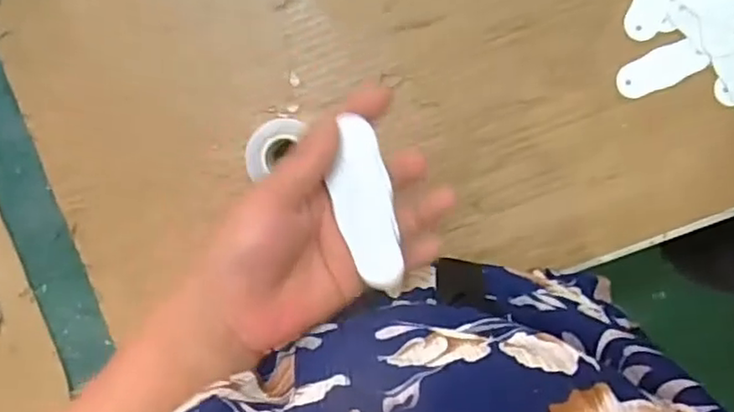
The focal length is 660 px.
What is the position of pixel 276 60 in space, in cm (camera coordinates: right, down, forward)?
(-7.1, -11.5, 52.0)

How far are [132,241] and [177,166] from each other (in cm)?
7.1

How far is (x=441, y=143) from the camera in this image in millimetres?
516

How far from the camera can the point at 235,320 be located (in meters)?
0.31

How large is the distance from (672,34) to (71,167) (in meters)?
0.48

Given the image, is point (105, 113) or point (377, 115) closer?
point (377, 115)

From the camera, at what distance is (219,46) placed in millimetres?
524

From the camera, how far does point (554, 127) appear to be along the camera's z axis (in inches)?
20.48

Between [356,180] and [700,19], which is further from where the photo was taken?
[700,19]

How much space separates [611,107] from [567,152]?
4.8cm

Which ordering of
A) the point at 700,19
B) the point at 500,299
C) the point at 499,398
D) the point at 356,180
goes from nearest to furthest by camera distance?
1. the point at 499,398
2. the point at 356,180
3. the point at 500,299
4. the point at 700,19

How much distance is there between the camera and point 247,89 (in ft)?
1.72

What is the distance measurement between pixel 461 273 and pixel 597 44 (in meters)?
0.22

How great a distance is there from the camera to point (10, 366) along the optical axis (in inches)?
22.04

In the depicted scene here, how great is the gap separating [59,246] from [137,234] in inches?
2.94

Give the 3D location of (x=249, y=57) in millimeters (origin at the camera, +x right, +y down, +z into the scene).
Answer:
(-94, -118, 523)

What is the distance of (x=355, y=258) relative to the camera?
34.6cm

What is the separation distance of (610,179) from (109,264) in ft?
1.33

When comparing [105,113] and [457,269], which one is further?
[105,113]

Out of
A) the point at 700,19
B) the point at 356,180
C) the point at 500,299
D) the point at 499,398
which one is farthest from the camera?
the point at 700,19

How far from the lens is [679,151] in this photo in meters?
0.52

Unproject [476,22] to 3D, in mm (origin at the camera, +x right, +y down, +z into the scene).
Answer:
(85, -143, 510)

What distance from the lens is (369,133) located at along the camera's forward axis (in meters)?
0.34
